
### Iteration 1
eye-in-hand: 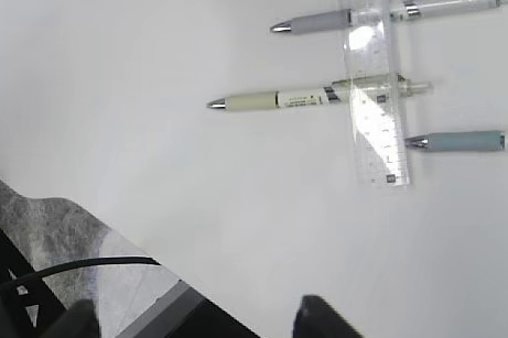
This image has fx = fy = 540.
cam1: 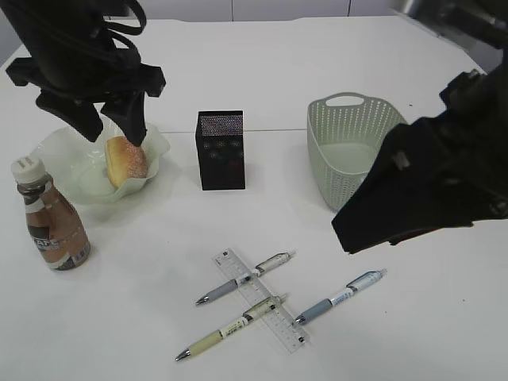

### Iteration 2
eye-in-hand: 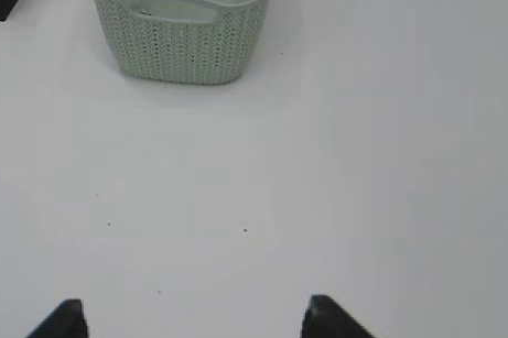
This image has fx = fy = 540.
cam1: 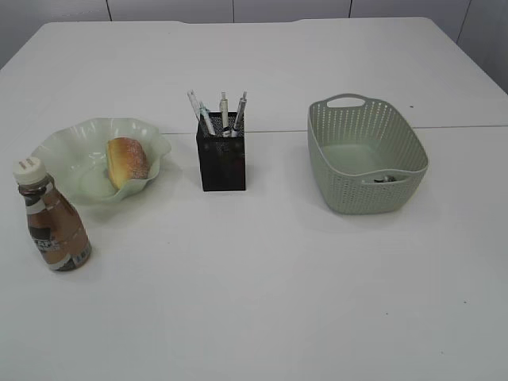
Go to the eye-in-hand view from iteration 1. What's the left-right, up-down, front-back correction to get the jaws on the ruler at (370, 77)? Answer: Right: 4.6 in / up: 0.1 in / forward: 9.5 in.
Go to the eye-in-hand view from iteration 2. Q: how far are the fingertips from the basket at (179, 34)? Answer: Around 14.1 in.
